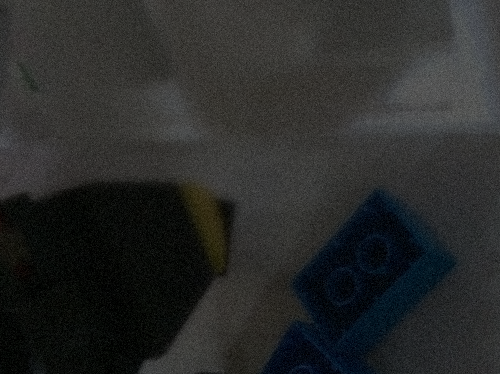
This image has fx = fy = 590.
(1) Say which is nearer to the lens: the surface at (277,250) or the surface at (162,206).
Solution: The surface at (162,206)
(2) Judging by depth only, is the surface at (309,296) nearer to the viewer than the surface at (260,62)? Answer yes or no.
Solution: Yes
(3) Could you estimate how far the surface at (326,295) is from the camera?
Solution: Roughly 208 mm
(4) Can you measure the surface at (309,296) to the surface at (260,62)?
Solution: Roughly 97 mm
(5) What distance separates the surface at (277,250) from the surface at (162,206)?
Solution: Roughly 73 mm
